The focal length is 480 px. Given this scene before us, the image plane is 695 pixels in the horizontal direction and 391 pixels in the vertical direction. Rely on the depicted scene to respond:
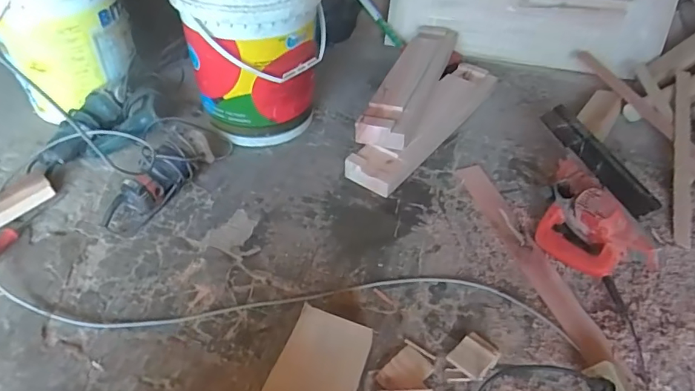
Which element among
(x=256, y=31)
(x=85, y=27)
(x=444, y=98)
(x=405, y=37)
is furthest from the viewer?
(x=405, y=37)

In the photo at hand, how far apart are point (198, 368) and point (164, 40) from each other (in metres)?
0.961

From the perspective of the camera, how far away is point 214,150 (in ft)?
3.682

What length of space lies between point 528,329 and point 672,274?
1.069 ft

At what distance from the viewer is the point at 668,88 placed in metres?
1.215

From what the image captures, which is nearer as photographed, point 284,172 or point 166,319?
point 166,319

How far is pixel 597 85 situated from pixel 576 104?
97mm

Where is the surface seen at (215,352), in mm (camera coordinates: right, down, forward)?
(-211, 251, 767)

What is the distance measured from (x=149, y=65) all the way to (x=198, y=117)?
0.911 feet

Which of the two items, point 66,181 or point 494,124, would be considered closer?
point 66,181

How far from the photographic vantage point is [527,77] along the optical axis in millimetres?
1384

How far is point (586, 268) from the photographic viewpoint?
2.830 feet

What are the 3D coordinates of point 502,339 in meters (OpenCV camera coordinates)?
(0.256, 0.238, 0.790)

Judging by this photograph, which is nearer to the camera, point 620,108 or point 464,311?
point 464,311

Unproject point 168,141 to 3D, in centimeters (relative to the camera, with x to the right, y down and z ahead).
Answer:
(-38.5, -11.5, 103.1)

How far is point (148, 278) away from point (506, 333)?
63.7 centimetres

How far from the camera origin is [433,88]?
3.872ft

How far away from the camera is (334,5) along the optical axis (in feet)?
4.717

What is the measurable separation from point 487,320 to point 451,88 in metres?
0.634

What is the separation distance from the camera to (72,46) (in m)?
1.043

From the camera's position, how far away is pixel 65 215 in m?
0.974

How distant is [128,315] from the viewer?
32.25 inches

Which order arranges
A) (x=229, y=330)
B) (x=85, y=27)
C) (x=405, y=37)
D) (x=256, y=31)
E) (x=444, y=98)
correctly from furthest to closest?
(x=405, y=37) > (x=444, y=98) > (x=85, y=27) > (x=256, y=31) > (x=229, y=330)
